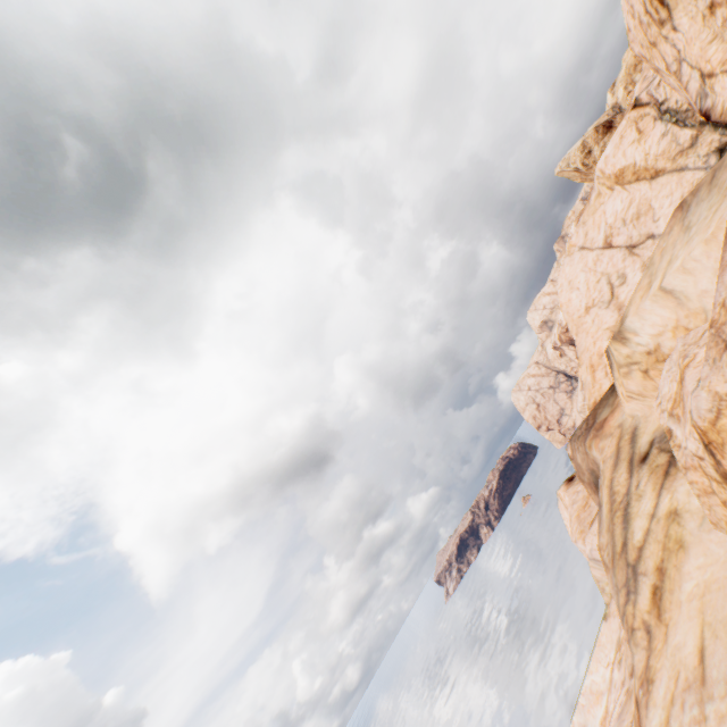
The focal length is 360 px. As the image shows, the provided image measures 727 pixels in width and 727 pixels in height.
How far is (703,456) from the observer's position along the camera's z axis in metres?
6.00

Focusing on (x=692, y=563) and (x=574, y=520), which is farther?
(x=574, y=520)

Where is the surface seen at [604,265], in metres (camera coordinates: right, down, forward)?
(13.10, -5.33, 19.73)

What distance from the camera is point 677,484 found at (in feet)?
25.1

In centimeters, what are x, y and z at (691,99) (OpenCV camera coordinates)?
(888, -716, 985)

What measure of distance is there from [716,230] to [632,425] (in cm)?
622

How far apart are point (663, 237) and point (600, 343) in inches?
527

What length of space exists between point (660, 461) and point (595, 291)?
14879 millimetres

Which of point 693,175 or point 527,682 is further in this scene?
point 527,682

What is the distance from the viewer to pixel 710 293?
20.9 ft

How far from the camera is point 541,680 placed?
60469 mm

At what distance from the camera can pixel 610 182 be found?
18.3 metres

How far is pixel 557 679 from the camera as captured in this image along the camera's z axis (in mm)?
56219

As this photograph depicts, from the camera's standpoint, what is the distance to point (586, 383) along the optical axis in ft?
66.5

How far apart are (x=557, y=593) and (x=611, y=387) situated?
270 feet

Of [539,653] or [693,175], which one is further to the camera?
[539,653]

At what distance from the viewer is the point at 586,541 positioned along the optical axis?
17562 millimetres

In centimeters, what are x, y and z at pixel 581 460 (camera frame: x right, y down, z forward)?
(806, 360, 1348)

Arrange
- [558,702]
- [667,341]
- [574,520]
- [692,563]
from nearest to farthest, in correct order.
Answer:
[692,563] < [667,341] < [574,520] < [558,702]

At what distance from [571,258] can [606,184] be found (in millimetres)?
4797

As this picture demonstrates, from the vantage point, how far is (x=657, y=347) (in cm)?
792

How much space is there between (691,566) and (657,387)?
395cm

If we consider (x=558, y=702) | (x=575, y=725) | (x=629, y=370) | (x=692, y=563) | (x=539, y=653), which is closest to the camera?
(x=692, y=563)
